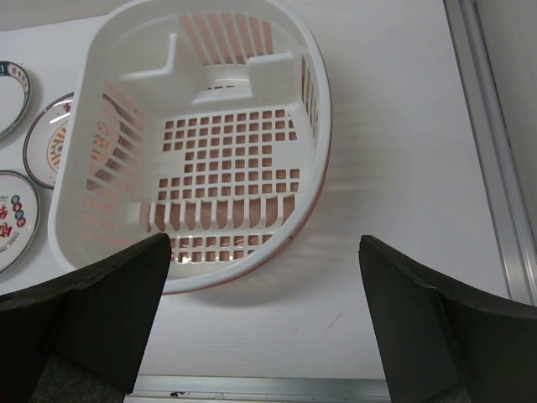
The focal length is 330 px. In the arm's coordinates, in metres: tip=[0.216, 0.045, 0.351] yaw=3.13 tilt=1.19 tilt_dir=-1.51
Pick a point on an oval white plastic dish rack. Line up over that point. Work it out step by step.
Oval white plastic dish rack: pixel (198, 136)
Spot straight below the gripper: (316, 285)
Gap right in the picture ≈ -0.188 m
Gap up in the picture ≈ 0.246 m
Picture right, in the arm's axes = (cos(yaw), sin(yaw)) = (cos(3.13), sin(3.13)) = (-1.000, 0.012)
Picture up, in the arm's axes = (-sin(yaw), cos(yaw)) = (-0.012, -1.000)
Move = gap right × picture right + gap up × picture up = -0.188 × (-1.000, 0.012) + 0.246 × (-0.012, -1.000) = (0.185, -0.248) m
New position = tip + move = (0.216, 0.045) + (0.185, -0.248) = (0.401, -0.203) m
Length of the move = √(0.185² + (-0.248)²) = 0.309 m
Lined up to begin with (within 0.02 m)? 0.309 ≥ 0.02, so no
